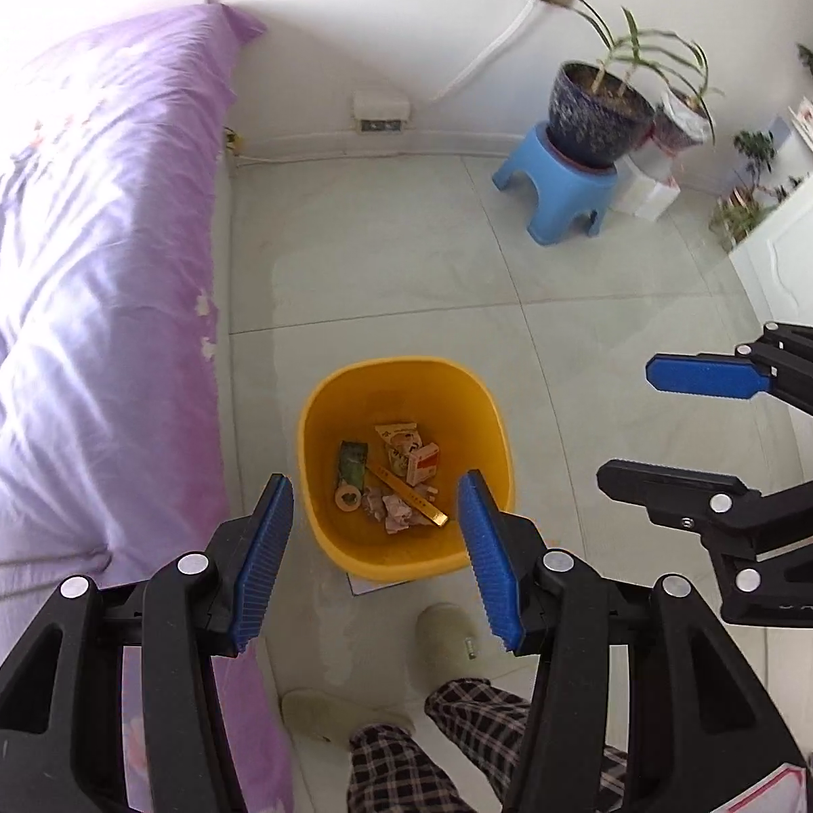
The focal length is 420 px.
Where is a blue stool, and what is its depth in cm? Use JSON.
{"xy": [572, 190], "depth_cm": 83.4}
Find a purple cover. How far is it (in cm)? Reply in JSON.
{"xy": [30, 425], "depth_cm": 26.6}
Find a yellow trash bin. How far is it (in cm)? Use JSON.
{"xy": [432, 392], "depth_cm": 49.8}
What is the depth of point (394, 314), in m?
0.875
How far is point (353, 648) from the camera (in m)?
0.639
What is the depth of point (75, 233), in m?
0.323
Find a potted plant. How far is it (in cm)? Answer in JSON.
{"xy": [598, 117], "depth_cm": 64.7}
